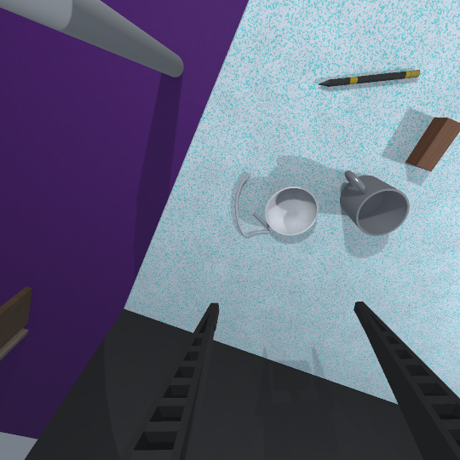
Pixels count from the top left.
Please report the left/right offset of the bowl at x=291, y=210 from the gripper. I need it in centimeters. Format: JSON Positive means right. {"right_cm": 4.9}
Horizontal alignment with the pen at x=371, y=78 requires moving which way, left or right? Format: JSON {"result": "right"}
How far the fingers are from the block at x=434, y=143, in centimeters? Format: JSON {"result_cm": 37.0}
